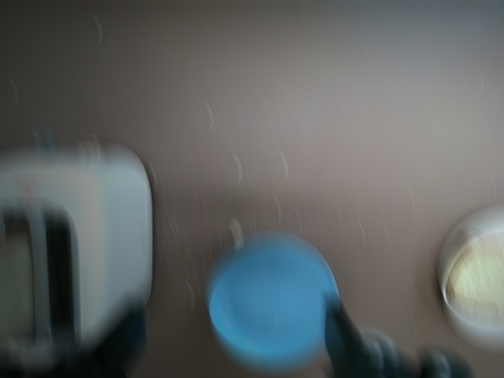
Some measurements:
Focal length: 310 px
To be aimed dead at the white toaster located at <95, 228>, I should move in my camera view up.
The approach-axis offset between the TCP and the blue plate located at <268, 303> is 30 cm.
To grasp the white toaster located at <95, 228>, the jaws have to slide left.
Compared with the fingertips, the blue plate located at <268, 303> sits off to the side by 3 cm right.
